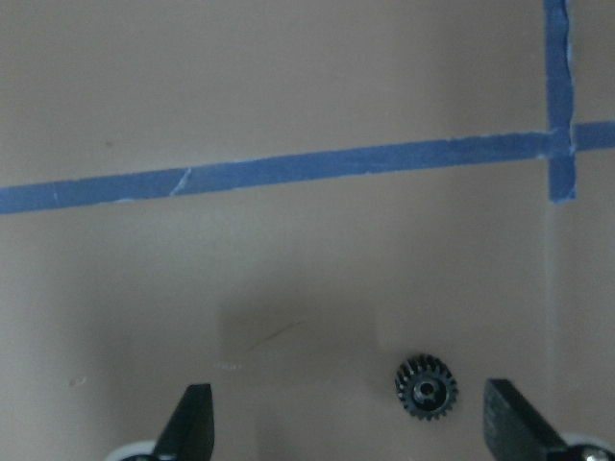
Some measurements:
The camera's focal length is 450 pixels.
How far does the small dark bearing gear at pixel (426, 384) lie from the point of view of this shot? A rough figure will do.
About 17 cm.
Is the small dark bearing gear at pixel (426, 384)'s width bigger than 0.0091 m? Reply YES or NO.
YES.
